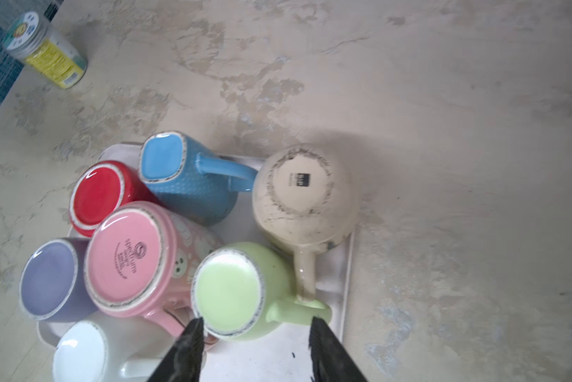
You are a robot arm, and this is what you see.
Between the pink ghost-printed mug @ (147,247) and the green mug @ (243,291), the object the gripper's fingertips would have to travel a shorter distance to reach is the green mug.
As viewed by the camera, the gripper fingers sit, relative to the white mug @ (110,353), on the right.
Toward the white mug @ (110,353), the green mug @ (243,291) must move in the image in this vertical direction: down.
